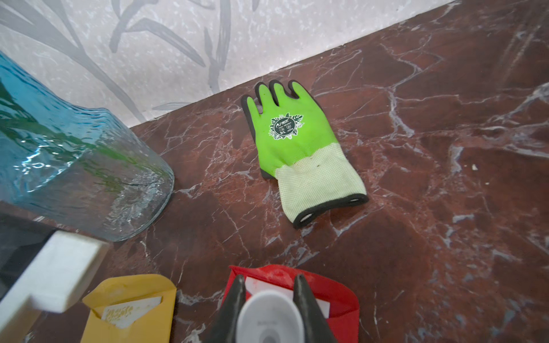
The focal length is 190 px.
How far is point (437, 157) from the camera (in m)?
0.183
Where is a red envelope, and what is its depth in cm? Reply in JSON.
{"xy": [277, 274], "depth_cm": 14.3}
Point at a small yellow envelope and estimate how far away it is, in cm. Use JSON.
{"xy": [115, 291], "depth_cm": 19.0}
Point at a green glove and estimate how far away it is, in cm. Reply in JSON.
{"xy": [302, 157], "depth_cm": 22.3}
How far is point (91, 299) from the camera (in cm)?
19.7
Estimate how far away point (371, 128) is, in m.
0.226
